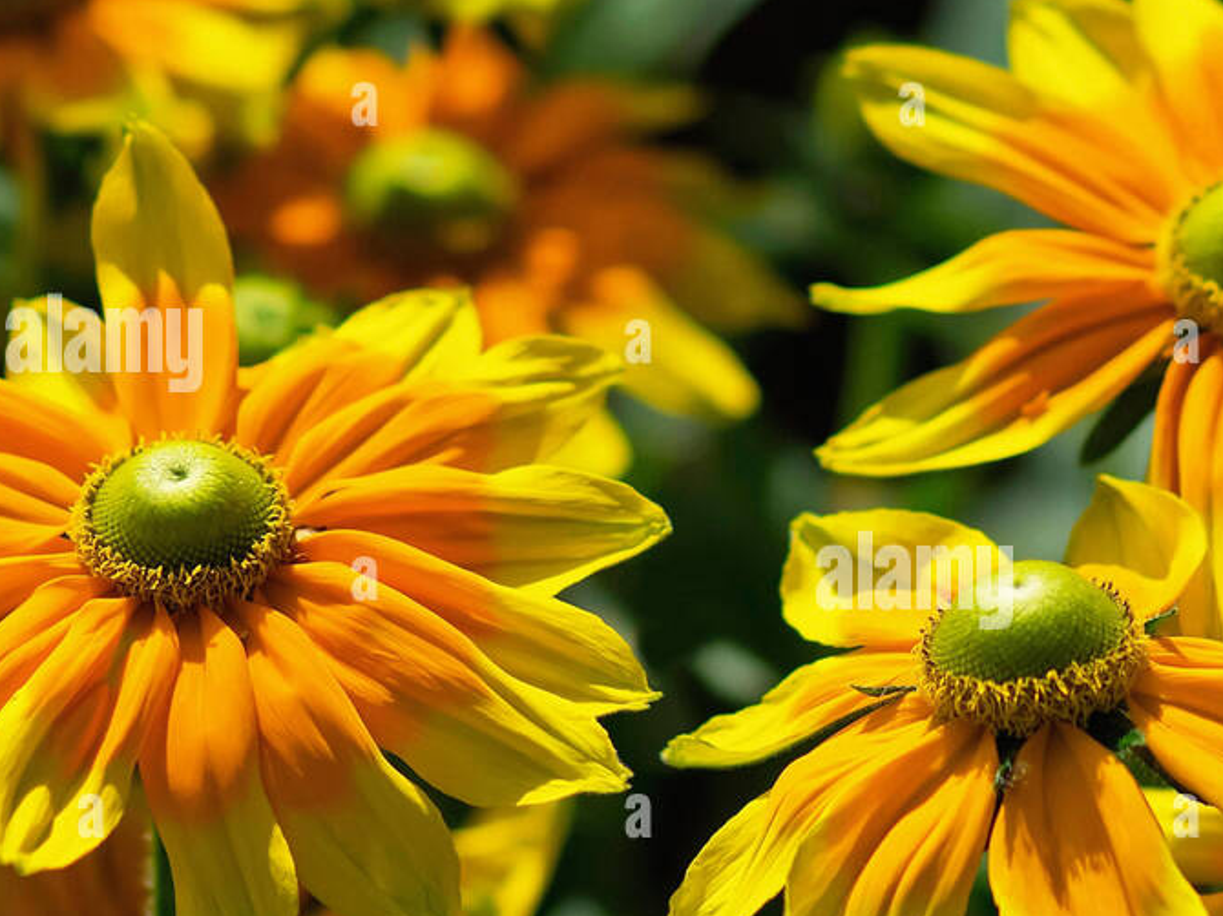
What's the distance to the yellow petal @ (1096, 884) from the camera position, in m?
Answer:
In camera coordinates, the yellow petal @ (1096, 884) has a depth of 0.319 m.
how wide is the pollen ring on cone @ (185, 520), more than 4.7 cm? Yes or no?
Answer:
No
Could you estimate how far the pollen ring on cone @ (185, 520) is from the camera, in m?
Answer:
The z-distance from the camera to the pollen ring on cone @ (185, 520) is 0.327 m.
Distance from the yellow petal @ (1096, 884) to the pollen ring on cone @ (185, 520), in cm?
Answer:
A straight line from the pollen ring on cone @ (185, 520) to the yellow petal @ (1096, 884) would be 9.3 cm long.
